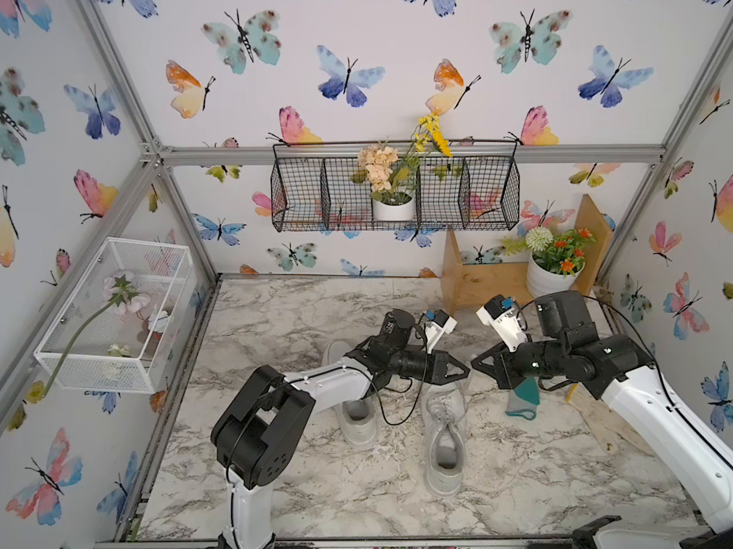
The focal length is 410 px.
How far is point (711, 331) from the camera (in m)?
0.858
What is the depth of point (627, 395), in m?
0.497
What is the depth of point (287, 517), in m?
0.815
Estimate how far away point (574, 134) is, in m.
0.944
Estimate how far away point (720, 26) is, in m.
0.773
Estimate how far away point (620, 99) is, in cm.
88.9
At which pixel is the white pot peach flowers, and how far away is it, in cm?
(389, 173), 84.0 cm
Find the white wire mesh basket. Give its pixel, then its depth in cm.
(126, 323), 75.3 cm
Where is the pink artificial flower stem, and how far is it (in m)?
(125, 296), 0.757 m
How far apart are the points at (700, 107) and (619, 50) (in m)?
0.218
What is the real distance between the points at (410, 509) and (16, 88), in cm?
99.6
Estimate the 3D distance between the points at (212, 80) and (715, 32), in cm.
99.4
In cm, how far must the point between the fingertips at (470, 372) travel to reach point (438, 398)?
10.6
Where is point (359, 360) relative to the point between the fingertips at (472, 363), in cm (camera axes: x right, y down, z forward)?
-20.7, -1.0, -4.8
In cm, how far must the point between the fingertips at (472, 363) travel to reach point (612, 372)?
27.5
